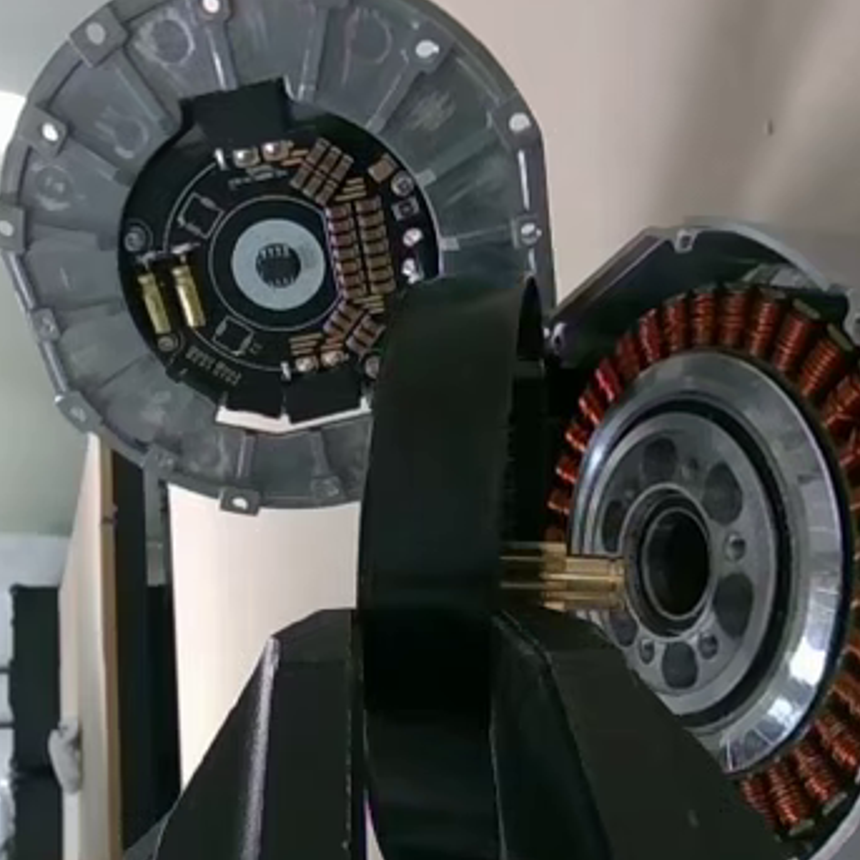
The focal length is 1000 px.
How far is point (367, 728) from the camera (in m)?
0.095
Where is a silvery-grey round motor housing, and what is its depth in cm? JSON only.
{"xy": [272, 141], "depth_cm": 15.9}
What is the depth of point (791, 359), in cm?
12.5
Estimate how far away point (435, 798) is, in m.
0.096
